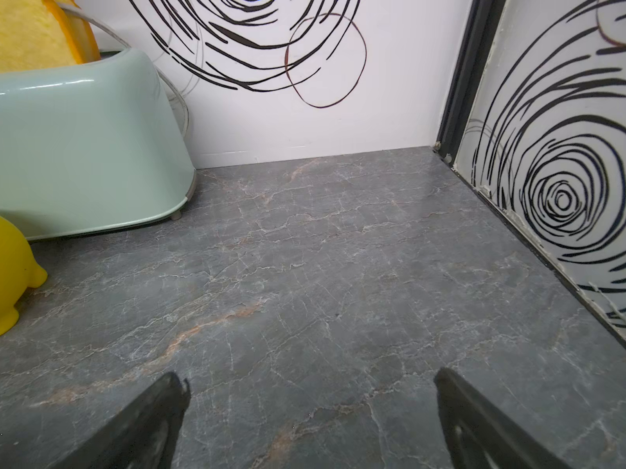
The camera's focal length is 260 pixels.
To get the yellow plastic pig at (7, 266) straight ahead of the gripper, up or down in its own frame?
Down.
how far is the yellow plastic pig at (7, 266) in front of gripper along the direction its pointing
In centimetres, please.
About 13.0 centimetres.
